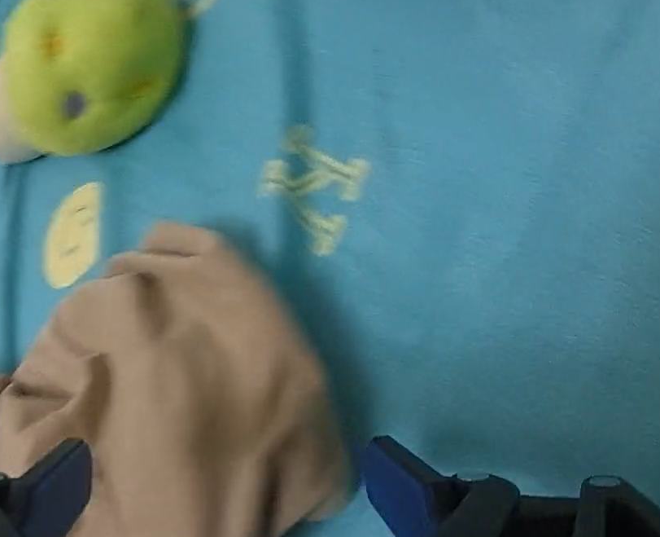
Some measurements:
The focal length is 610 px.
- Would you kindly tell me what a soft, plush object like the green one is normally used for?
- A soft plush item like that is normally used as a toy for play or cuddling.
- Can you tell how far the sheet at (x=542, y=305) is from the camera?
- approximately 15.6 cm
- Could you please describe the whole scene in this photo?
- A bunched-up brown cloth lies on a blue fabric surface decorated with pale yellow designs. A round, lime-green plush item is partly visible at the upper left. Dark gripper parts show along the bottom edge, and the picture is somewhat blurry.
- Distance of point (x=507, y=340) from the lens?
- approximately 15.8 cm
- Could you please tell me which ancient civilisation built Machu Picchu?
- The Inca civilisation
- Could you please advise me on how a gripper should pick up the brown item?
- Gently pinch a raised fold of the fabric and lift it slowly so it doesn't slip or snag.
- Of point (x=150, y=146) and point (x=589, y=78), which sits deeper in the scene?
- point (x=150, y=146)
